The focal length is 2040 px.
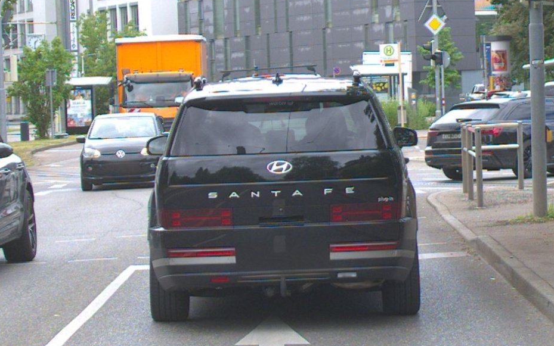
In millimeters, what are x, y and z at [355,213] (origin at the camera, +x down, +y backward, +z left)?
(261, -13213, -507)

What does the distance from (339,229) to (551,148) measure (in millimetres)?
22923

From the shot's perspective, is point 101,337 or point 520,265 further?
point 520,265

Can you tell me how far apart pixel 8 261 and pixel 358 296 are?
18.5 ft

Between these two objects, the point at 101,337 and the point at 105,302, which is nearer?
the point at 101,337

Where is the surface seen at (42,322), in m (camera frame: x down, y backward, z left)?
(1.06, -14.61, 1.66)

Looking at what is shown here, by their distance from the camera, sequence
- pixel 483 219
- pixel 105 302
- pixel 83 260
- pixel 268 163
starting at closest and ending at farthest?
pixel 268 163 → pixel 105 302 → pixel 83 260 → pixel 483 219

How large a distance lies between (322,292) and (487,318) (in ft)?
4.18

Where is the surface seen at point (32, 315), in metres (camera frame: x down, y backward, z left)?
(1.05, -15.20, 1.81)

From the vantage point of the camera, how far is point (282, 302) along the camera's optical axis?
13268 millimetres

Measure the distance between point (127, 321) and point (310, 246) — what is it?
201 cm

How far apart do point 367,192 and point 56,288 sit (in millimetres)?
4835

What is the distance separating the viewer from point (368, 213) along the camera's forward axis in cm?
1309

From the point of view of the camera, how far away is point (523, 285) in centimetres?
1628

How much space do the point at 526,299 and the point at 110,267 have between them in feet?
17.3

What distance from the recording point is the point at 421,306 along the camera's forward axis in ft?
44.4

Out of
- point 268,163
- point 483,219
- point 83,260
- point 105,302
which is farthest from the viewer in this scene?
point 483,219

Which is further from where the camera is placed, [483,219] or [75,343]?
[483,219]

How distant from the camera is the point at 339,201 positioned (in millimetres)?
13140

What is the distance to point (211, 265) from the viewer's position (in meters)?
13.2

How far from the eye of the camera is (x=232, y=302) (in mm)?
14074

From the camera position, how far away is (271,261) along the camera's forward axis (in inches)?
524

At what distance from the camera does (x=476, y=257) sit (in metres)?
18.7
